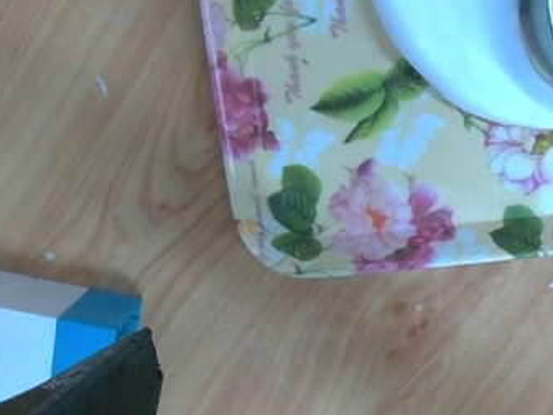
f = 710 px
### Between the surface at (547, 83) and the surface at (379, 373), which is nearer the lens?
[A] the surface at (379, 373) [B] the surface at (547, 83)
[B]

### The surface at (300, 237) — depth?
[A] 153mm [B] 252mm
[B]

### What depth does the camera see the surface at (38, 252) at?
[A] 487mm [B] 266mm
[B]

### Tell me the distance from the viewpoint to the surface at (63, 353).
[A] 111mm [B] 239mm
[B]

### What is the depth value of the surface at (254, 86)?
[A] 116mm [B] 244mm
[B]

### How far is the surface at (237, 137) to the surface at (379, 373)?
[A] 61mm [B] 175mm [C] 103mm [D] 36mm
[C]

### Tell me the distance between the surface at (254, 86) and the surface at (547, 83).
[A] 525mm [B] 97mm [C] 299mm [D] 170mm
[B]

